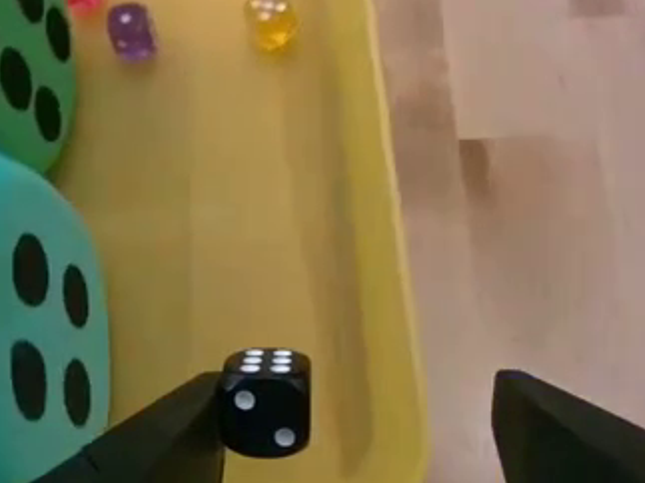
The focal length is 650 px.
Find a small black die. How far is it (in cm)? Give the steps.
Position in the image: (266, 402)
Opposite edges: (264, 348), (264, 458)
Size in pixels = 458 − 348 = 110 px
True size ≈ 1.7 cm
Distance from the camera = focal length × true size / size in pixels = 650 × 1.7 / 110 = 10.0 cm
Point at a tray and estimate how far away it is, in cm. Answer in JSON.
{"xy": [226, 176], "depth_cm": 21.0}
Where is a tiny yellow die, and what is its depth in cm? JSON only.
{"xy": [270, 12], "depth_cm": 21.6}
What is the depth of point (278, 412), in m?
0.095
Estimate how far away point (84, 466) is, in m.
0.070
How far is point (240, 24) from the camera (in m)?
0.226
